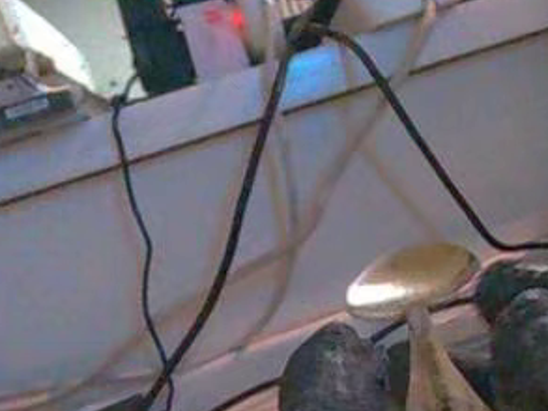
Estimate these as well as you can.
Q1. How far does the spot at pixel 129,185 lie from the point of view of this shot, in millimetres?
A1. 555mm

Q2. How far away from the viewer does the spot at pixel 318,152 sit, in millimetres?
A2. 565mm

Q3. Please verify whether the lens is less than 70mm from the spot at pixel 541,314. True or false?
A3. false

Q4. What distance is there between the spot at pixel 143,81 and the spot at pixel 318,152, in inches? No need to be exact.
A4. 6in

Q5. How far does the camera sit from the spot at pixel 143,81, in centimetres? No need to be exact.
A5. 62cm

